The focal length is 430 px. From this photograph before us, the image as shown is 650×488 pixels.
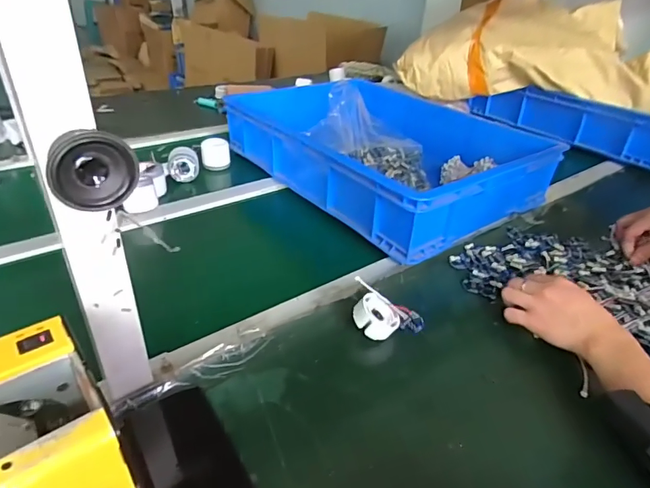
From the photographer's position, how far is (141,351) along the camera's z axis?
1.352 feet

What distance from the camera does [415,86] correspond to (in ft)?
3.973

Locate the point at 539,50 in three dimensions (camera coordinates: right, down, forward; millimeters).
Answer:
(540, -487, 1074)

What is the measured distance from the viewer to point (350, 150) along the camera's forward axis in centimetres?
85.9

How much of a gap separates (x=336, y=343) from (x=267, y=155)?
0.494 meters

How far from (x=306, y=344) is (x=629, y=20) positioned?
2012 millimetres

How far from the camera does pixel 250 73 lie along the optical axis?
105.17 inches

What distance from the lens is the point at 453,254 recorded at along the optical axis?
2.205ft

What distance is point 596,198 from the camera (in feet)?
2.911

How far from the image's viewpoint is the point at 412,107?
1.084 meters

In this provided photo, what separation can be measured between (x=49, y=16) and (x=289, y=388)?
1.232 ft

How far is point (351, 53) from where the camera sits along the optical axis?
226.3 centimetres

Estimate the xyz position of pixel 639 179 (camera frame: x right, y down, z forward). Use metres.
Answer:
(0.739, -0.152, 1.002)

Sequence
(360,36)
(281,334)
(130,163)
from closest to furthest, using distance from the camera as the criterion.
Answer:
(130,163) → (281,334) → (360,36)

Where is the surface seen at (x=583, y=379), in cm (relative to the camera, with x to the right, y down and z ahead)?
(29.6, 15.5, 48.9)

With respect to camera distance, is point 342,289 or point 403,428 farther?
point 342,289

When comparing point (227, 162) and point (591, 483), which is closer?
point (591, 483)

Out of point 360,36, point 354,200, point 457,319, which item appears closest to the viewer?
point 457,319

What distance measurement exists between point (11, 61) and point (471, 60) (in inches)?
43.56

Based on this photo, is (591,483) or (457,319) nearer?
(591,483)

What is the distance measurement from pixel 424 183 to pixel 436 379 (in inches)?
17.32

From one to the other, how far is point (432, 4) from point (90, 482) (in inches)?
100.74

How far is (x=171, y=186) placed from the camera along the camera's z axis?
0.858 m
